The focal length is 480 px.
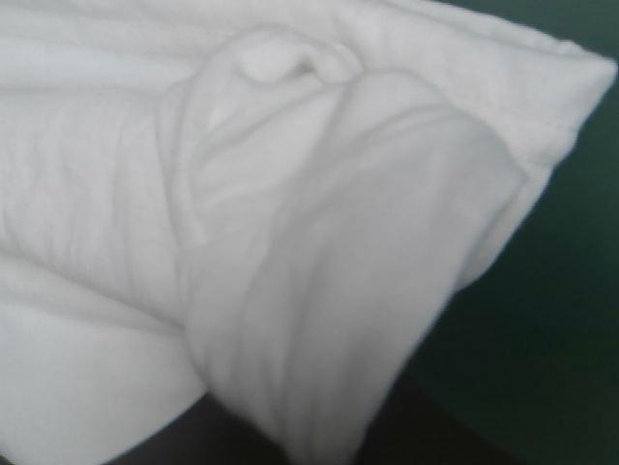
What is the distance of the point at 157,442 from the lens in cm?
6.3

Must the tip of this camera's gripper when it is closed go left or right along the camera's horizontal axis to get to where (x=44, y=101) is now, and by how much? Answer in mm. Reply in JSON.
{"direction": "left", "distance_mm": 73}

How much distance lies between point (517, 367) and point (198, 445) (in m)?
0.074

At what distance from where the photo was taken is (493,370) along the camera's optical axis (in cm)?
10.7

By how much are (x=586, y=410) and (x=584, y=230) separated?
40 millimetres

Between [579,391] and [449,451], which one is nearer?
[449,451]

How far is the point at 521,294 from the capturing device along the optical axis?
0.331ft

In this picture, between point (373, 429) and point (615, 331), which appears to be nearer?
point (373, 429)

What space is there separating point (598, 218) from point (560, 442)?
51mm

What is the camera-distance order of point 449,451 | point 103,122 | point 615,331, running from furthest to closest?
point 103,122
point 615,331
point 449,451

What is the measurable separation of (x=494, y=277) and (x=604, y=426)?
0.039m

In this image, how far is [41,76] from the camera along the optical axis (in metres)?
0.134

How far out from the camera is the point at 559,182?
9.3 centimetres

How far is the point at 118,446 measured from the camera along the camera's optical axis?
0.446ft

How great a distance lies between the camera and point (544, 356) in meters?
0.102

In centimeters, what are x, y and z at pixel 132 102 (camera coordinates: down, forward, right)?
(-2.8, 12.3, -4.5)

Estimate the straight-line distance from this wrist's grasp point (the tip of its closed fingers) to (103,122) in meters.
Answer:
0.077

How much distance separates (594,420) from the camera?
0.102 meters

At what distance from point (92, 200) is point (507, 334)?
4.15 inches

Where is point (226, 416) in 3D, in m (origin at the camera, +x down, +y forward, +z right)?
(0.030, 0.071, -0.012)

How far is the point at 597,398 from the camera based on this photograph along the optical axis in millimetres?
101

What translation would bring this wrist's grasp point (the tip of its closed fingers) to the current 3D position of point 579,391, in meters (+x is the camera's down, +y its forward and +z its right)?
(0.006, -0.021, 0.056)

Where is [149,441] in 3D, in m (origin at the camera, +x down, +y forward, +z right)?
(0.031, 0.064, -0.021)

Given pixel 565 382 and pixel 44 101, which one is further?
pixel 44 101

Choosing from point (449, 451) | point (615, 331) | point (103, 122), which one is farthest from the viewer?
point (103, 122)

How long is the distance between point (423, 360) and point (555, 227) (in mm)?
43
